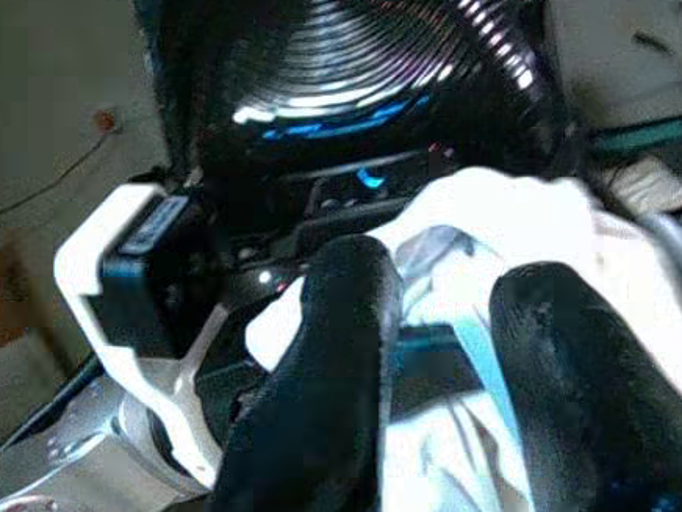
What depth would a depth sensor at the camera report for the surface at (410, 162)? Answer in a sentence.
=> The camera is 69.3 centimetres from the surface at (410, 162).
How far off is the surface at (343, 320) from whoever took this picture? Tell me briefly.
=> About 7.7 centimetres from the camera.
i need the depth for the surface at (582, 169)
Answer in a sentence.
=> It's 68.0 centimetres away.
For this image, is the surface at (78, 281) less than 8 centimetres away from the camera?
=> no
How far does the camera sit from the surface at (235, 368)? Answer in a sentence.
=> I'd estimate 20.6 centimetres.
Depth to the surface at (149, 249), please. Tell me briefly.
=> Depth: 18.8 centimetres.
Give me the range from the camera to the surface at (72, 249). Tell me briefly.
=> Estimated at 18.7 centimetres.
